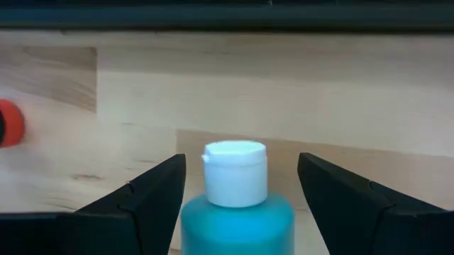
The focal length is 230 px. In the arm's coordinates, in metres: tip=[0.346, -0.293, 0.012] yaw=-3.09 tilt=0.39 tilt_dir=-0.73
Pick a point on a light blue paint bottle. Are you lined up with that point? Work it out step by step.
Light blue paint bottle: pixel (236, 205)
Where the gripper would land: (247, 164)
Gap right in the picture ≈ -0.001 m
Gap up in the picture ≈ -0.012 m
Picture right, in the arm's axes = (cos(yaw), sin(yaw)) = (cos(-3.09), sin(-3.09)) = (-0.999, -0.052)
Picture up, in the arm's axes = (-sin(yaw), cos(yaw)) = (0.052, -0.999)
Move = gap right × picture right + gap up × picture up = -0.001 × (-0.999, -0.052) + (-0.012) × (0.052, -0.999) = (0.000, 0.012) m
New position = tip + move = (0.346, -0.293) + (0.000, 0.012) = (0.346, -0.281) m
Length of the move = √(0.000² + 0.012²) = 0.012 m
Lined up (within 0.02 m)? 0.012 < 0.02, so yes
